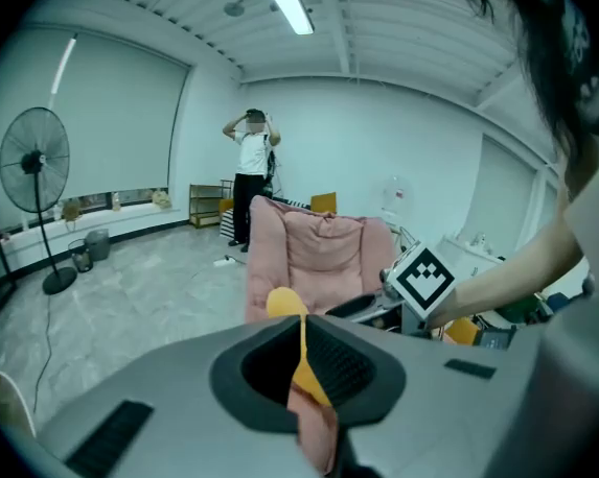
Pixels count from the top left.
| the surface at (378, 200) distance to camera (feet) | 6.6 |
| foreground pick, the surface at (226, 278) vs the surface at (443, 237) | surface at (226, 278) |
| the person at pixel (250, 172) depth (feet) | 5.5 |
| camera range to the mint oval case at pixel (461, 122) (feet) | can't see any mint oval case |
